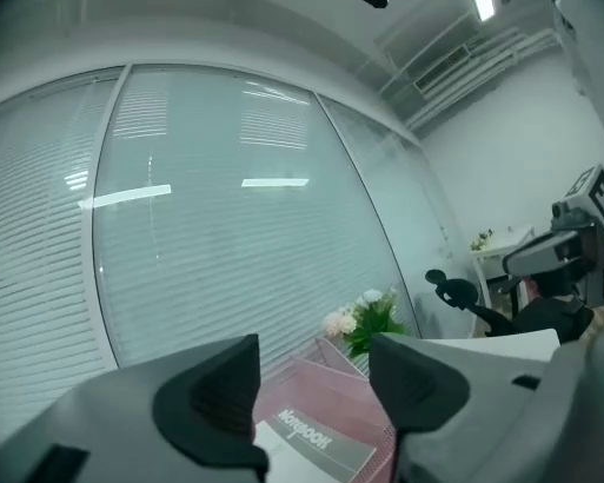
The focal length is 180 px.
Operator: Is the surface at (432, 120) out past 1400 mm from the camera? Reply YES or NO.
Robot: YES
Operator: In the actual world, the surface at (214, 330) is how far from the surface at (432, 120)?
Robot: 3997 mm
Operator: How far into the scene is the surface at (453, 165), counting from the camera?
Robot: 2199 mm
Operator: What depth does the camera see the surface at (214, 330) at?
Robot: 376 mm
